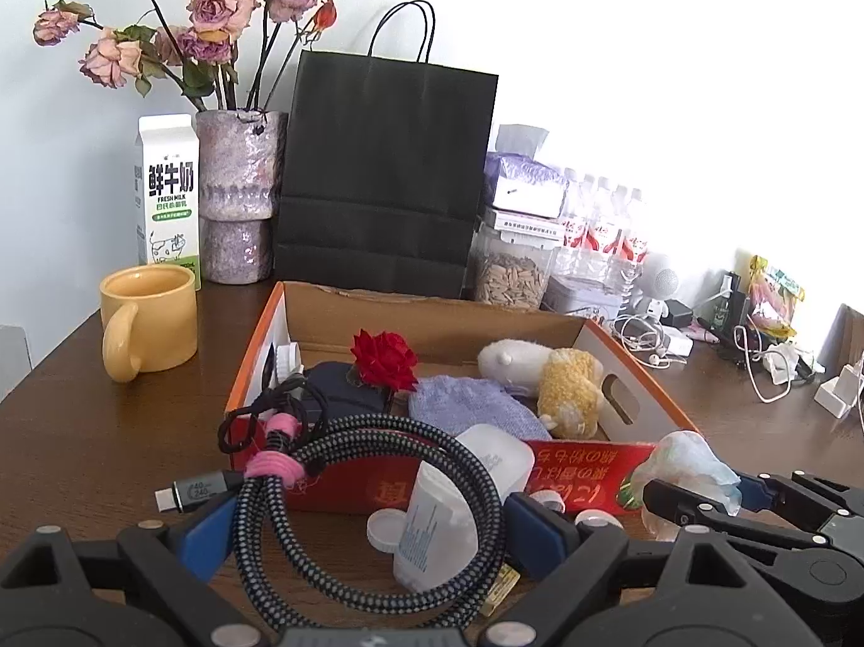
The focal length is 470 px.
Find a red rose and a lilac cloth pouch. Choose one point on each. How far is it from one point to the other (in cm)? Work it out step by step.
Red rose: at (386, 363), depth ≈ 35.2 cm
Lilac cloth pouch: at (452, 405), depth ≈ 37.9 cm
Difference in the image plane ≈ 6.4 cm
Depth difference = 37.9 - 35.2 = 2.7 cm
Distance = sqrt(difference in the image plane^2 + depth difference^2) = sqrt(6.4^2 + 2.7^2) = 6.9 cm
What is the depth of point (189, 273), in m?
0.421
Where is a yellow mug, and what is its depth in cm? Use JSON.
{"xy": [148, 303], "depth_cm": 36.4}
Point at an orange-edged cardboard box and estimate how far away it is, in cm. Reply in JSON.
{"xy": [445, 331], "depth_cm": 46.7}
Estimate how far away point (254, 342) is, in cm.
32.1
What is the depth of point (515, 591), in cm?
24.4
